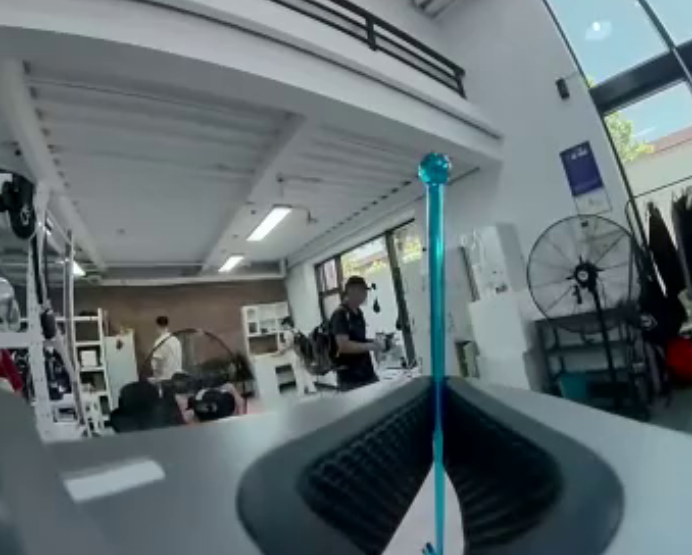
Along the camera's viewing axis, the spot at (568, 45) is 6.3 feet out.
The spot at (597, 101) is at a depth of 6.1 feet.
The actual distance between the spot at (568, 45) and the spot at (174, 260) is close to 22.3 feet.
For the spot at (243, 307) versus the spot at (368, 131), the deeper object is the spot at (243, 307).
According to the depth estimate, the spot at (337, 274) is 18.8 feet from the camera.
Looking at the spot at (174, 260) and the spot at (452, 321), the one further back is the spot at (174, 260).
